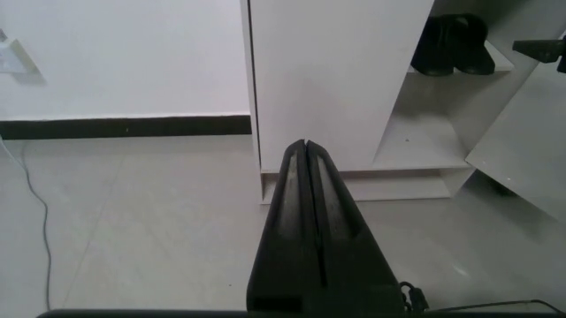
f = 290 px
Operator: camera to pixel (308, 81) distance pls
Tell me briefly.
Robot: Looks like 488 millimetres.
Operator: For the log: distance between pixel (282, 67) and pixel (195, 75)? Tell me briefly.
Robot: 404 millimetres or so.
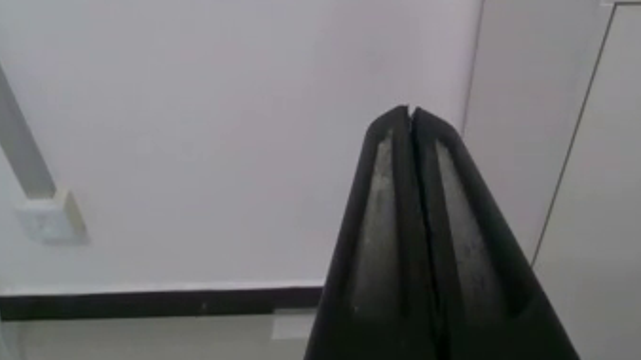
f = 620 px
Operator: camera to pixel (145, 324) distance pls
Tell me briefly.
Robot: Looks like 1125 millimetres.
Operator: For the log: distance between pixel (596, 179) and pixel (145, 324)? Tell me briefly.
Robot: 863 millimetres or so.
